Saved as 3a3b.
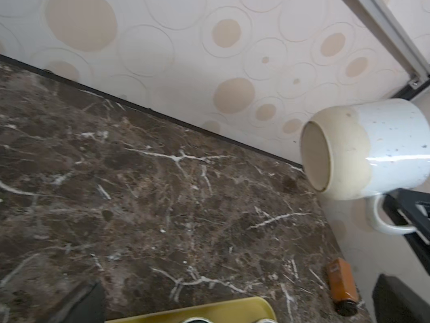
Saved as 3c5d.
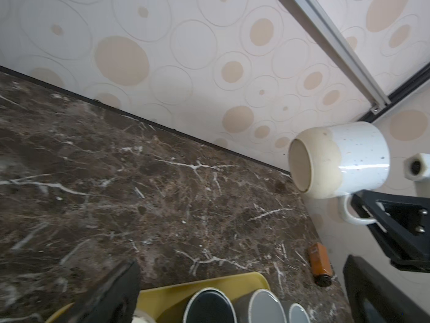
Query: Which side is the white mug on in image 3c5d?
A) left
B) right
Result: B) right
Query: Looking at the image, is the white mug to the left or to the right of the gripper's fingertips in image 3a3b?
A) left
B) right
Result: B) right
